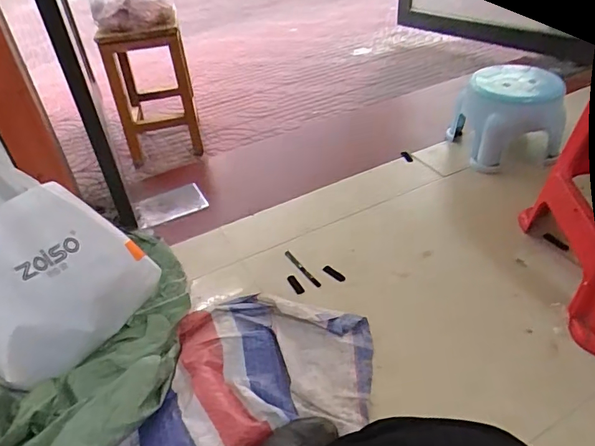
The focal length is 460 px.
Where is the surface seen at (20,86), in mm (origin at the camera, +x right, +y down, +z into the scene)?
(-425, -209, 699)

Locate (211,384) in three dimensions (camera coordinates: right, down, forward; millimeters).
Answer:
(-138, 259, 734)

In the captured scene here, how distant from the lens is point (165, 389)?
29.66 inches

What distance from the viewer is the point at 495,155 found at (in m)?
1.273

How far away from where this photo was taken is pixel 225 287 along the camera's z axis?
95.0cm

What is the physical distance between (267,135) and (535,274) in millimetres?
925

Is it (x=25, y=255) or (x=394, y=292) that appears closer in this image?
(x=25, y=255)

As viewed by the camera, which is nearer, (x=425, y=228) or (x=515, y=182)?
(x=425, y=228)

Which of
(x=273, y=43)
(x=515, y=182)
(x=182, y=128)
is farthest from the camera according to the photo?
(x=273, y=43)

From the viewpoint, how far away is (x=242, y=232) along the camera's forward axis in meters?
1.099

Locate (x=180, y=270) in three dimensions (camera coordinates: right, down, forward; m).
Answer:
(-0.247, 0.101, 0.964)

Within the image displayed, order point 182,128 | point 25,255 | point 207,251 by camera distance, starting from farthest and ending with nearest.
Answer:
point 182,128
point 207,251
point 25,255

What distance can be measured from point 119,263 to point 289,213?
0.464 metres

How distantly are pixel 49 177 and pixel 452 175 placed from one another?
973 millimetres

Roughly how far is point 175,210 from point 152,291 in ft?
1.000

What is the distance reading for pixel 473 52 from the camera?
2055 millimetres

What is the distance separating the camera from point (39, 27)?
2.214 m

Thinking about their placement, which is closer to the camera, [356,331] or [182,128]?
[356,331]

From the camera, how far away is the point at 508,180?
1.209 metres

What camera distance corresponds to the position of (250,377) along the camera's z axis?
0.765 meters

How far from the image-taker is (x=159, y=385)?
0.735m

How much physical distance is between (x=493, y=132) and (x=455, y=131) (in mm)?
186

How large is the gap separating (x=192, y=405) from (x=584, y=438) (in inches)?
23.42
